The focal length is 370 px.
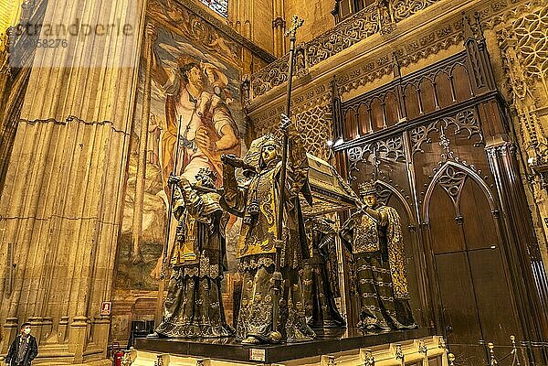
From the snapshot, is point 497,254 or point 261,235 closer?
point 261,235

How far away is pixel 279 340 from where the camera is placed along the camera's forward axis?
118 inches

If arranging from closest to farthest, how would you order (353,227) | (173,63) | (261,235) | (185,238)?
(261,235) < (185,238) < (353,227) < (173,63)

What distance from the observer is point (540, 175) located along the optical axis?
646cm

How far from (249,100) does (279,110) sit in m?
1.13

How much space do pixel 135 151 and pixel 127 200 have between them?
3.97 ft

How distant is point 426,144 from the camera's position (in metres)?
7.94

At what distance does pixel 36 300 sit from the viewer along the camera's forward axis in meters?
6.17

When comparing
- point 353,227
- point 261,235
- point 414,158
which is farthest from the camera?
point 414,158

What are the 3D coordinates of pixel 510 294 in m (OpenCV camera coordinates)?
(3.92, 1.84, 6.18)

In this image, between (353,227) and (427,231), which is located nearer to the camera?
(353,227)

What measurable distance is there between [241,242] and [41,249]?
4.64 m

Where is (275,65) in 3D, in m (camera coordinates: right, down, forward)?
(0.04, -3.71, 11.76)

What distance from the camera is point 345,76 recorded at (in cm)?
1020

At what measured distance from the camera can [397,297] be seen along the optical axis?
5.40 metres

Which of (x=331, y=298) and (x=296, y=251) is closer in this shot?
(x=296, y=251)

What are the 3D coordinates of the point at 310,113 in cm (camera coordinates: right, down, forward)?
(107, -200, 1078)

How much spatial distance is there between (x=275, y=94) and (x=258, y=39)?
12.9 feet

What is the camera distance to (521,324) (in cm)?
598

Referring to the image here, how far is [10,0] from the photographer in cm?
1009

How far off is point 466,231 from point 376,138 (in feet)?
9.48

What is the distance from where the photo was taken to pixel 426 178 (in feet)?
25.5

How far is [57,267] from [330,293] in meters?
4.66
